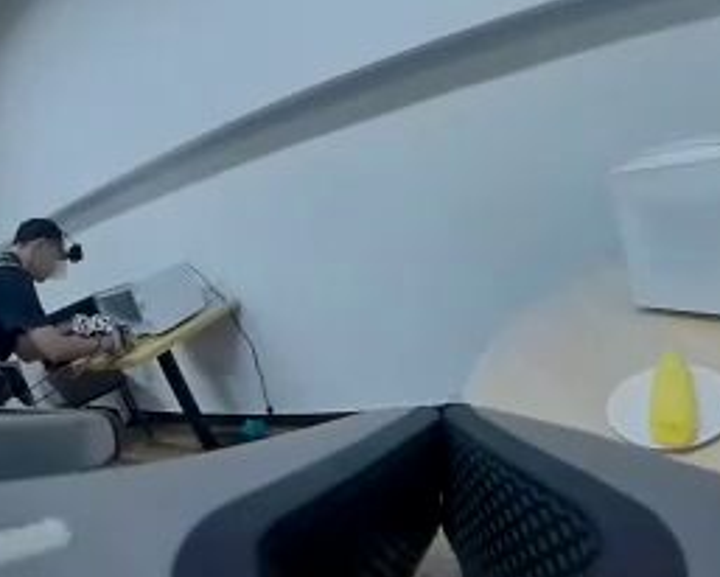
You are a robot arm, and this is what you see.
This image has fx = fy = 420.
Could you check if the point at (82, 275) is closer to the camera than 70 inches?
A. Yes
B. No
B.
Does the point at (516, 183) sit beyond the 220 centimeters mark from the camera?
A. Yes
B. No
B.
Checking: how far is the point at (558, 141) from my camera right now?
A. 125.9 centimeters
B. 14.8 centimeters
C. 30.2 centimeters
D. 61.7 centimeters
A.
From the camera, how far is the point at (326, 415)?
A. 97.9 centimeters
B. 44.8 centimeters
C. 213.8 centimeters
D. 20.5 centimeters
C.
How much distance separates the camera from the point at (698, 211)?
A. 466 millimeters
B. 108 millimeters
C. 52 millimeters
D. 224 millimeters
A.
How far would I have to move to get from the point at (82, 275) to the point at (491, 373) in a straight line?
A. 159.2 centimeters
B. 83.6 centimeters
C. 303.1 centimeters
C.
